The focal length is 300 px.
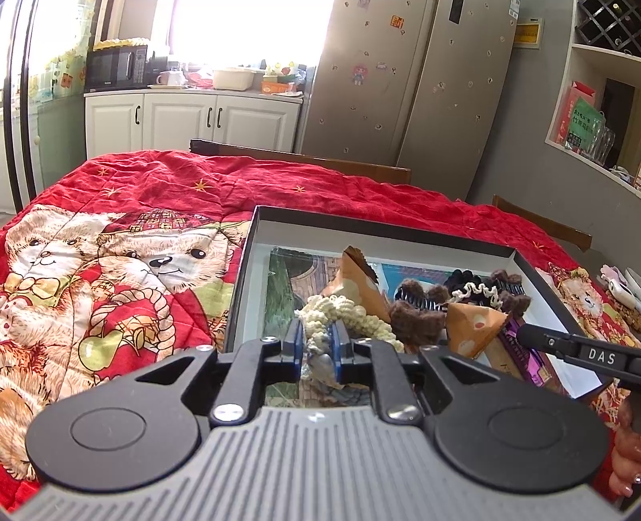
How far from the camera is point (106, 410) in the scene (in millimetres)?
50

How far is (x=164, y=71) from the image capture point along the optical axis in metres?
1.412

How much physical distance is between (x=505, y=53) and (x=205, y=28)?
1848mm

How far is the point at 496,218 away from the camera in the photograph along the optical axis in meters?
0.525

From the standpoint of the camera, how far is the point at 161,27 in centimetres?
135.8

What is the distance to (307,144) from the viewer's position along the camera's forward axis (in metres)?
1.243

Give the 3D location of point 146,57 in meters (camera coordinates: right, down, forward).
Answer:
(-0.950, -1.093, 1.179)

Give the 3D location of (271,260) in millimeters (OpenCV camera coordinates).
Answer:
(-39, 4, 255)

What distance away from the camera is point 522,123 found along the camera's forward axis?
3.575 feet

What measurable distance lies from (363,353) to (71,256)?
0.269 metres

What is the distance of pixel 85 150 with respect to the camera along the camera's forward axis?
56.04 inches

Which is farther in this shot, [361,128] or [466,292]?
[361,128]

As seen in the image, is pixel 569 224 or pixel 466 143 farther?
pixel 466 143

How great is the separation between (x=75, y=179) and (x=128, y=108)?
1.435 meters

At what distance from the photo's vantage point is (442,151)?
129.5 centimetres

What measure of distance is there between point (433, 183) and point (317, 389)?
1.420 m

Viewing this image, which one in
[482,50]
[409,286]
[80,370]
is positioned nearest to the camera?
[80,370]

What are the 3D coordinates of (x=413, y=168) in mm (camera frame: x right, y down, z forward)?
(456, -415, 1331)

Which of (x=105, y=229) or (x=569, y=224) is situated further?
(x=569, y=224)

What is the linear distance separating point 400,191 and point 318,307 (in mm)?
373

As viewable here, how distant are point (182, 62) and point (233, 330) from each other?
194.4 cm

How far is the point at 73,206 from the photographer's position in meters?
0.268

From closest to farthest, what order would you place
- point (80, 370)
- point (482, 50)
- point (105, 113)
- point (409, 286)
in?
1. point (80, 370)
2. point (409, 286)
3. point (482, 50)
4. point (105, 113)
